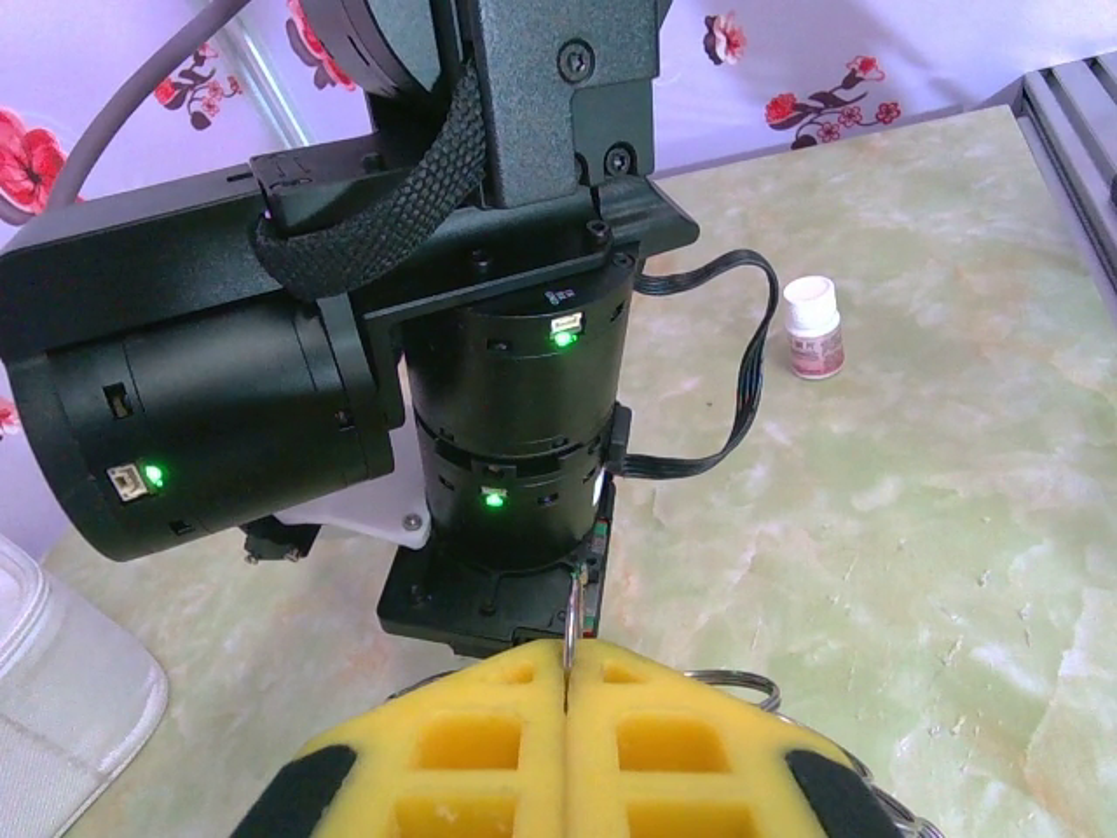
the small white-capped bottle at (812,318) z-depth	0.36 m
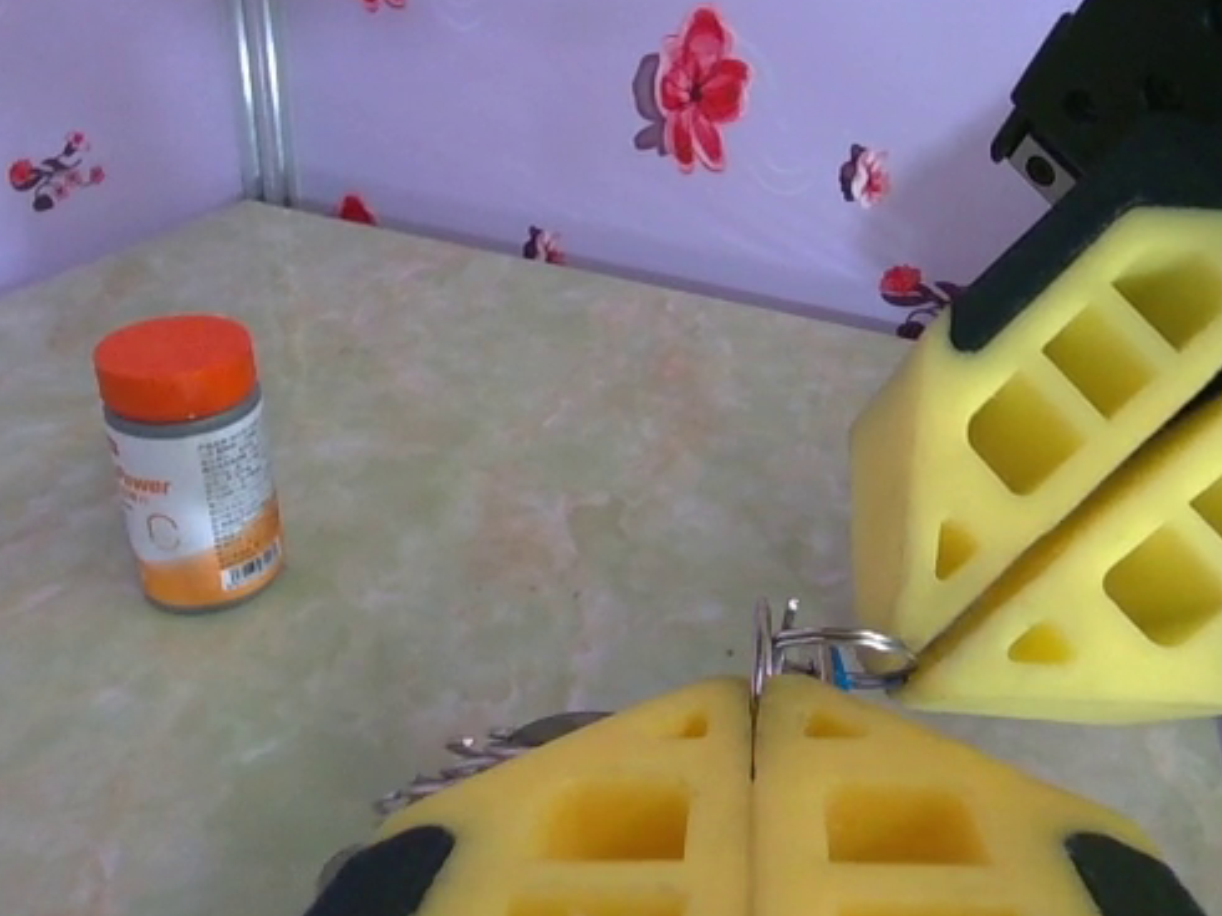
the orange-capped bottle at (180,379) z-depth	0.34 m
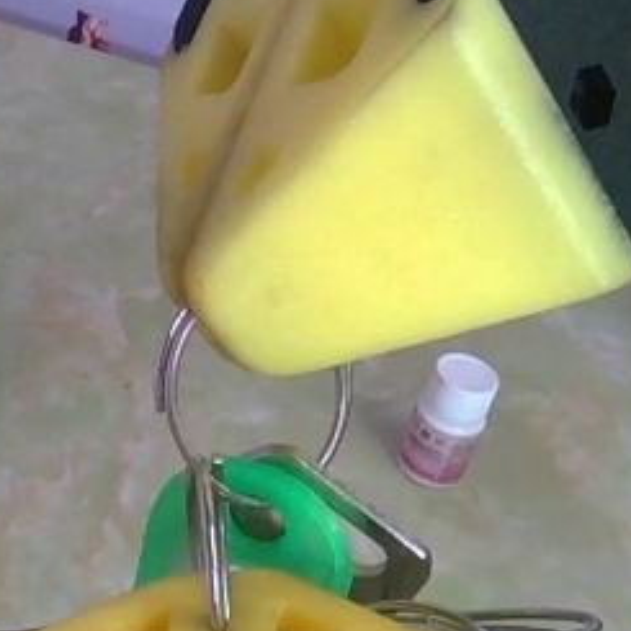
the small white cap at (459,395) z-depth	0.39 m
